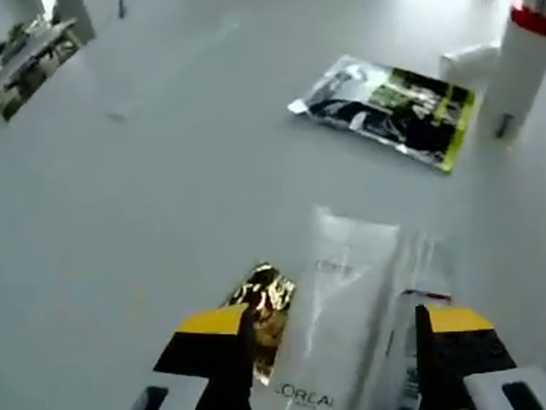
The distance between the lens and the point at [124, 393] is 17 cm.
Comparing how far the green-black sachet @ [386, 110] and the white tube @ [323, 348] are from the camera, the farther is the green-black sachet.
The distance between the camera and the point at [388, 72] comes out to 28 cm.
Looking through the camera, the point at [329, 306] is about 15 cm away.
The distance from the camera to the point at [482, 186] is 19 cm.
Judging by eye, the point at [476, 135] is 21 cm from the camera.
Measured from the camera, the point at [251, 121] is 28 cm away.
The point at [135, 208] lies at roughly 26 cm from the camera.
